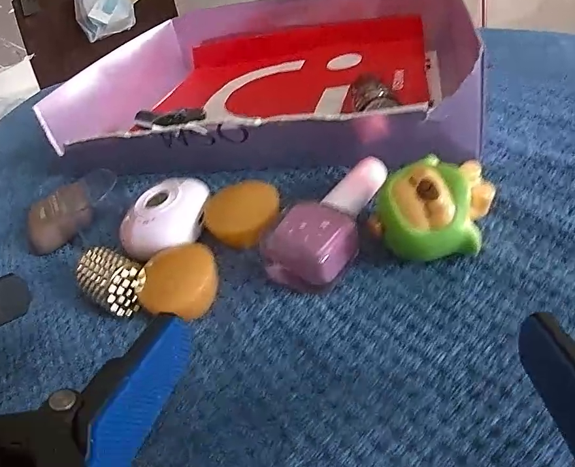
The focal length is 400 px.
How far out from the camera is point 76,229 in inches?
9.21

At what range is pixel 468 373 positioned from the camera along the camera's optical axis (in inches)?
4.75

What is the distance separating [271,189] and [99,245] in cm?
11.5

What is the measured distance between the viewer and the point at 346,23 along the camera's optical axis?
0.358m

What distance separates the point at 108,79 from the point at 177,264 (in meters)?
0.262

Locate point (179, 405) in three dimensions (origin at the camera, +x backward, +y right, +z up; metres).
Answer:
(-0.138, -0.042, -0.065)

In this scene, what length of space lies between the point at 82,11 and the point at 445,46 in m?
1.074

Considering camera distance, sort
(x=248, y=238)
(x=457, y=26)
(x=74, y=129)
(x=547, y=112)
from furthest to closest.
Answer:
(x=74, y=129), (x=457, y=26), (x=547, y=112), (x=248, y=238)

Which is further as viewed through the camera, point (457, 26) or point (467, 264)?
point (457, 26)

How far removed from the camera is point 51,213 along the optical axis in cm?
23.3

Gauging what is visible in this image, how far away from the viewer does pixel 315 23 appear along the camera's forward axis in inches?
14.53

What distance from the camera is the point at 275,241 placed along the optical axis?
167 mm

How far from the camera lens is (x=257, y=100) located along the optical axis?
1.071 ft

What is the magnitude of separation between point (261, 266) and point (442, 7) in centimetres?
31.0

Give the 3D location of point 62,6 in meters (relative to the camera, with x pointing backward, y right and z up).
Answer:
(-0.903, -0.695, 0.631)

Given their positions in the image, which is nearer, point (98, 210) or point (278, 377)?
point (278, 377)

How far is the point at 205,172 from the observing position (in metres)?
0.256

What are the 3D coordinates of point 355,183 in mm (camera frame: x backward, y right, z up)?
(-189, 33, 24)

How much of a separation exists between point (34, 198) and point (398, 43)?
1.207ft

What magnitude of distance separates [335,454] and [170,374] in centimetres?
5.7

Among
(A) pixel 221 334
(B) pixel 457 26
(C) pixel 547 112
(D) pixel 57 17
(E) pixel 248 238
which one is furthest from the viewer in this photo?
(D) pixel 57 17

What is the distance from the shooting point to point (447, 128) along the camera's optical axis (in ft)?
0.613

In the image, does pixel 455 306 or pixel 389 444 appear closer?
pixel 389 444
